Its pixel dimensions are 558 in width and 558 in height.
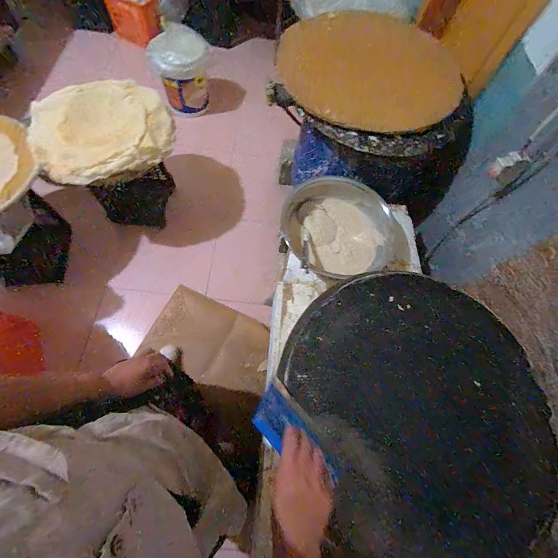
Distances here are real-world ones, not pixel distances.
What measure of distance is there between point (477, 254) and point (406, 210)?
10.87 inches

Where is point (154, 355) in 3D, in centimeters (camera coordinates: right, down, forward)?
(-26.0, 15.9, 59.5)

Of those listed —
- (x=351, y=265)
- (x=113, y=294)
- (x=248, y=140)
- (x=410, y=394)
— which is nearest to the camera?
(x=410, y=394)

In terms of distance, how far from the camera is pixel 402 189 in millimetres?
1046

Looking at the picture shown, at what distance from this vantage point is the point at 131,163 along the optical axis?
1023mm

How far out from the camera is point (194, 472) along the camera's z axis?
0.458 m

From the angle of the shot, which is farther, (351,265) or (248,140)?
(248,140)

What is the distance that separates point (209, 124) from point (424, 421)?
1.552m

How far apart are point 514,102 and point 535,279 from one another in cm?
52.3

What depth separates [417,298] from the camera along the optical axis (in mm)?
599

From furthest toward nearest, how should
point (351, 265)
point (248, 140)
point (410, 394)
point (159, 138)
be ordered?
1. point (248, 140)
2. point (159, 138)
3. point (351, 265)
4. point (410, 394)

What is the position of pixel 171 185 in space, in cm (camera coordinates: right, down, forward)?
(-54.6, -47.6, 145.9)

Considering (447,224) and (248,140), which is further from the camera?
(248,140)

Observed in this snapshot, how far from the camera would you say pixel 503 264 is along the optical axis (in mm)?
787

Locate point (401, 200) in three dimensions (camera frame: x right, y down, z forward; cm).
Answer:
(45.6, -29.4, 106.4)

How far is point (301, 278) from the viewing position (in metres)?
0.889

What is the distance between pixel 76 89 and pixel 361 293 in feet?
4.057

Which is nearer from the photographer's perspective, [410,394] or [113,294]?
[410,394]

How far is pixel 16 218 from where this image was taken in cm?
104.1

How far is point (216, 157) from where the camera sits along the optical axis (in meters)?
1.573

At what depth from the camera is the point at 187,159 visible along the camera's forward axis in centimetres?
151.8

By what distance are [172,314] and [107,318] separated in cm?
28.5

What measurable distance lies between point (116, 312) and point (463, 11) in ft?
5.204
